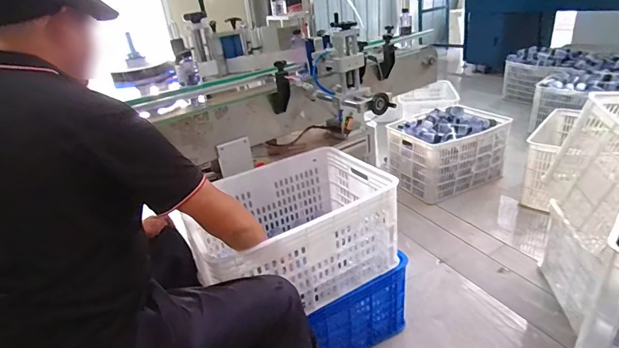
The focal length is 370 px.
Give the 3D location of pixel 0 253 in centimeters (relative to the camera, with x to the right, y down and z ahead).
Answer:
(-53.4, 13.7, 64.7)

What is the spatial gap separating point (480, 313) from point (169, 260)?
1186 millimetres

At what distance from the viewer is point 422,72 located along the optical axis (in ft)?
6.255

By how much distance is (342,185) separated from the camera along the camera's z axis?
56.69 inches

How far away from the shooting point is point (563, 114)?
215.9cm

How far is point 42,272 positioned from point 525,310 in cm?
156.0

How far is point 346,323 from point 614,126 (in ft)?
3.250

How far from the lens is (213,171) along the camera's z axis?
1470 mm

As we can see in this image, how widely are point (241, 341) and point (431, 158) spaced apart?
1.499 metres

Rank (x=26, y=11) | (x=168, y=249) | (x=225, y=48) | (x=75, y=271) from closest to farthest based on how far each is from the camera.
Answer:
(x=75, y=271) < (x=26, y=11) < (x=168, y=249) < (x=225, y=48)

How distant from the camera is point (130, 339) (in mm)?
710

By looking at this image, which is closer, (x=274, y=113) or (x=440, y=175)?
(x=274, y=113)

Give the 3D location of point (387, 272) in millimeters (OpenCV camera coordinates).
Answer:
(256, 325, 1235)

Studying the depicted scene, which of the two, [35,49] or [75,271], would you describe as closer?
[75,271]

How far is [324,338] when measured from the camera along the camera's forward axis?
3.941 ft

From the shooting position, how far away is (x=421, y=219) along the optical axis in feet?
6.414

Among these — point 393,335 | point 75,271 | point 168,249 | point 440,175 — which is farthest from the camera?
point 440,175

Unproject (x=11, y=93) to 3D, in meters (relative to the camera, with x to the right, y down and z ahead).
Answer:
(-0.568, -0.155, 0.714)

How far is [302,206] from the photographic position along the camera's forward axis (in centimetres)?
148.2

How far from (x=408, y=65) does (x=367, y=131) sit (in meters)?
0.427

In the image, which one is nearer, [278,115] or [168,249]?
[168,249]

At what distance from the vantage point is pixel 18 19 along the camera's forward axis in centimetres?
77.8

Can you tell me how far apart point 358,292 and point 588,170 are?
0.820m
